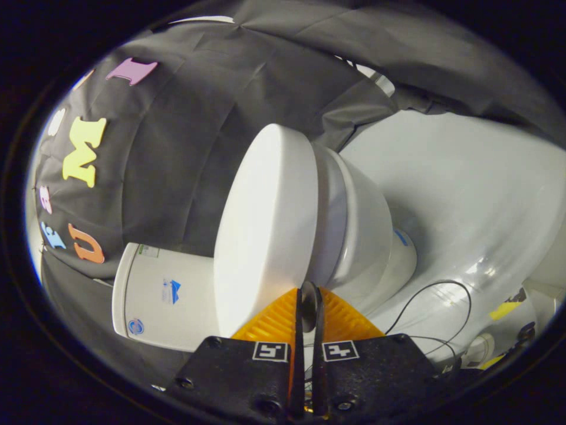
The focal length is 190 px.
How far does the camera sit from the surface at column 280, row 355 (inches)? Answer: The camera is 2.4 in from the surface at column 280, row 355.
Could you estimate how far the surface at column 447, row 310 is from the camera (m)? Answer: I'd estimate 0.292 m.
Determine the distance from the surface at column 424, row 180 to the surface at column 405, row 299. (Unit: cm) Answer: Best guess: 45.5 cm.
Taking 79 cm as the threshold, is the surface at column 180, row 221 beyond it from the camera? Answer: yes
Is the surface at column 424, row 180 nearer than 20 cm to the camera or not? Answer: no
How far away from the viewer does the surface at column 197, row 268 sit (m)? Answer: 0.521 m.
